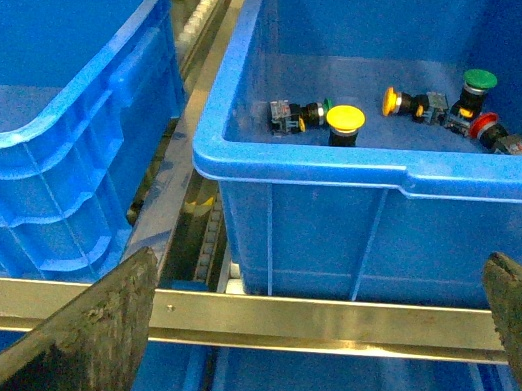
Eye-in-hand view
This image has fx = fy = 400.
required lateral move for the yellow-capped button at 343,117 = right
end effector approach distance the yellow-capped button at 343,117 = 12.5 inches
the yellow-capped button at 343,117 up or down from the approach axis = down
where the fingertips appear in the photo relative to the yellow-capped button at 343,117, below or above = below
